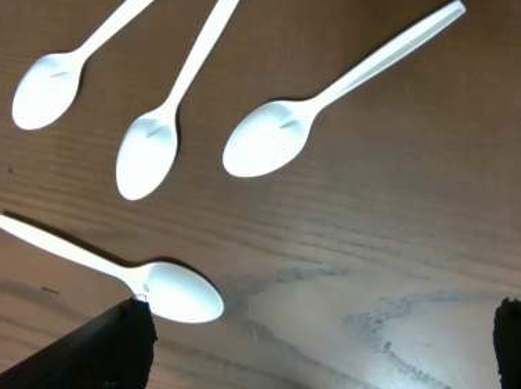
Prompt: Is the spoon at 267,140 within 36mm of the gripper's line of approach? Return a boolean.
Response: false

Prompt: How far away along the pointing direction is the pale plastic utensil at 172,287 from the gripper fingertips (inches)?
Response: 6.1in

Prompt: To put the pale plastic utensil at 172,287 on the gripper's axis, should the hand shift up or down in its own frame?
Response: down

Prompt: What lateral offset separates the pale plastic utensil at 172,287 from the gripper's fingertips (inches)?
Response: left 3.8in

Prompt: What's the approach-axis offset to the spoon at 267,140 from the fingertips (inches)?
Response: 7.2in

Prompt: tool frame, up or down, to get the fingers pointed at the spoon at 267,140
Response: down

